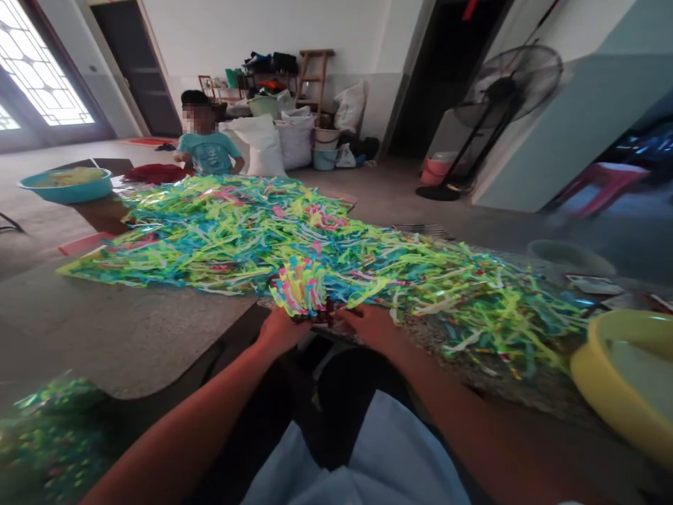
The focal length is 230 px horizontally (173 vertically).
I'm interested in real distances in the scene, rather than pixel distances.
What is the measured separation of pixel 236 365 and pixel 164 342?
21.0 centimetres

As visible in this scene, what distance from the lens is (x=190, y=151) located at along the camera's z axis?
136.2 cm

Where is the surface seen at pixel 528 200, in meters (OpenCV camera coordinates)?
(1.585, -0.575, 2.176)

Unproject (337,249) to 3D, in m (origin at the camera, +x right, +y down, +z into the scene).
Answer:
(0.000, -0.011, 0.709)

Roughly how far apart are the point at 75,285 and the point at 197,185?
1.941ft

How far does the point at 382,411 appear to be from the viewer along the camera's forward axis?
37.8 centimetres

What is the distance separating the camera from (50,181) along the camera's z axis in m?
0.80

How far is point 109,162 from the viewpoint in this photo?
1.27 meters

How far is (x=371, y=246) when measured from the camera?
76.3 cm

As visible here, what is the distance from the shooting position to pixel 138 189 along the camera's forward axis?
0.97 meters

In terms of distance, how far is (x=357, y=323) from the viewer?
428 mm

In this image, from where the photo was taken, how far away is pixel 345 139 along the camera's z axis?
3.09 metres

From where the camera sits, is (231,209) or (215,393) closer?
(215,393)

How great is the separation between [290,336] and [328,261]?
30.8 centimetres

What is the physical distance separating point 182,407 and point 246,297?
0.30 m

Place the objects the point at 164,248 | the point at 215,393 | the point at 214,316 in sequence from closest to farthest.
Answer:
the point at 215,393
the point at 214,316
the point at 164,248

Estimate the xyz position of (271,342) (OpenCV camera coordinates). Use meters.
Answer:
(-0.120, 0.218, 0.393)

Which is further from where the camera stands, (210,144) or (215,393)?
(210,144)

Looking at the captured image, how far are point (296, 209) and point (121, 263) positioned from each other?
57.8cm

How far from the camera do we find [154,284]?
539mm

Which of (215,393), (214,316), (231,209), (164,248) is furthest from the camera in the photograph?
(231,209)

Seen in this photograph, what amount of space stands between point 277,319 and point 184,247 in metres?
0.42
